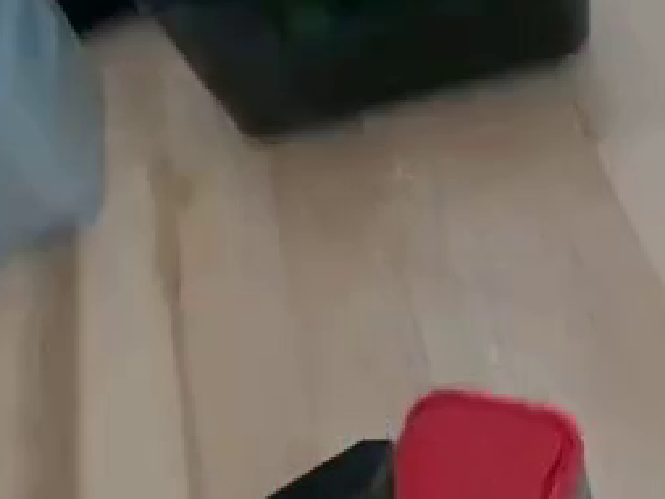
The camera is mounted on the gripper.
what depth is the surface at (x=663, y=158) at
~34.0 cm

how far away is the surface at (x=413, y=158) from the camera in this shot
~39.0 cm

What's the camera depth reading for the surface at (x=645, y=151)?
~34.7 cm

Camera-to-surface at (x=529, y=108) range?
~38.5 cm

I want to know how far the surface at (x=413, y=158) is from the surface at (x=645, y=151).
~10.3 cm

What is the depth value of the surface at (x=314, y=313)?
~35.5 cm

